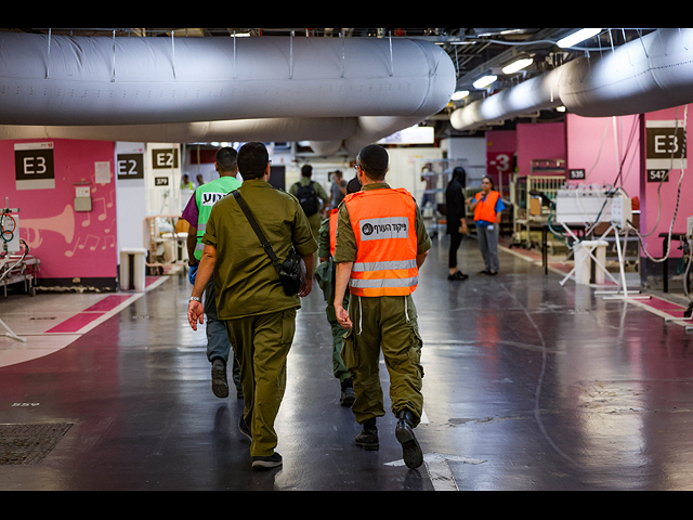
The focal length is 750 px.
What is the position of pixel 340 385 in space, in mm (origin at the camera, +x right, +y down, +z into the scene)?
(-42, 891, 5371)

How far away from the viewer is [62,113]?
6.91 metres

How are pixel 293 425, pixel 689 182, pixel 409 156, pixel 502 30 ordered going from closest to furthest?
pixel 293 425 → pixel 502 30 → pixel 689 182 → pixel 409 156

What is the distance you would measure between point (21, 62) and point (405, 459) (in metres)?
4.93

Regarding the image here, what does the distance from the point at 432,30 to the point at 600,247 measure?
13.3ft

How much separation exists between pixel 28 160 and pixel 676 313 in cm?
890

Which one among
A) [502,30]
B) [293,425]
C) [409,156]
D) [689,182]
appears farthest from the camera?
[409,156]

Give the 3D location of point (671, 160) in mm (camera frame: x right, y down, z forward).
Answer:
(4375, -1332, 10133)

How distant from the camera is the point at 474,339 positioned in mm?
7215

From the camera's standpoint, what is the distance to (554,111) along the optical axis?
68.4 feet

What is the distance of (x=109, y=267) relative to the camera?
36.8 ft

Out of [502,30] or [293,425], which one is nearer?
[293,425]

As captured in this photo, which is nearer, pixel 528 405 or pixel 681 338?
pixel 528 405

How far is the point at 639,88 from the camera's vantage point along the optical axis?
7.30 metres

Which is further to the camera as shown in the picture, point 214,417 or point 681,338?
point 681,338

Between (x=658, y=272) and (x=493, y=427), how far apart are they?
7094 mm

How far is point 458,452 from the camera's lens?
406 cm

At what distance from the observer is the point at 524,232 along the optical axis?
60.0ft

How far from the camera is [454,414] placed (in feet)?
15.7

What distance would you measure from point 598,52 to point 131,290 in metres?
7.27

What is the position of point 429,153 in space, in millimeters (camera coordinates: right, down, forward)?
(3262, -4200, 29672)

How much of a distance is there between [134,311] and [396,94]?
4.21 m

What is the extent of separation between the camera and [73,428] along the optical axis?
458 cm
